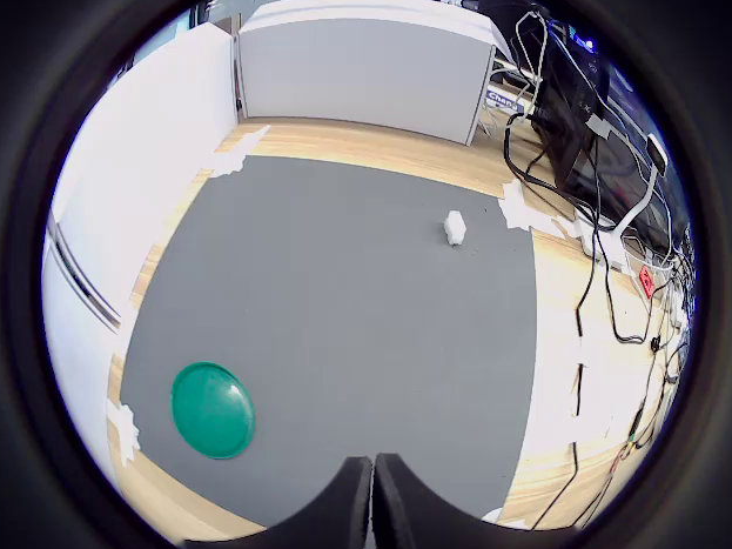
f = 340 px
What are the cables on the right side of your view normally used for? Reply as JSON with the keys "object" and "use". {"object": "cables", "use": "carrying power or data between electronic devices"}
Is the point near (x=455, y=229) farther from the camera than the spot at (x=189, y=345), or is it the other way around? the point near (x=455, y=229)
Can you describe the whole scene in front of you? I'm looking down at a grey mat taped onto a wooden table, with a round green item and a small white object resting on it. White panels or boxes stand along the left and far sides, and a tangle of cables and dark equipment is on the right. The dark tips of a gripper show at the bottom.
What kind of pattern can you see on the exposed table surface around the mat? It has a light wood-grain pattern.
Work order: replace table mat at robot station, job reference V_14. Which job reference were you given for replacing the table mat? Job reference V_14.
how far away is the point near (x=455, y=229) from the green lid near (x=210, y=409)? 27.6 cm
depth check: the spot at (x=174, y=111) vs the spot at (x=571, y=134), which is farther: the spot at (x=571, y=134)
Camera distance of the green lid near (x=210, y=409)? 22.1 cm
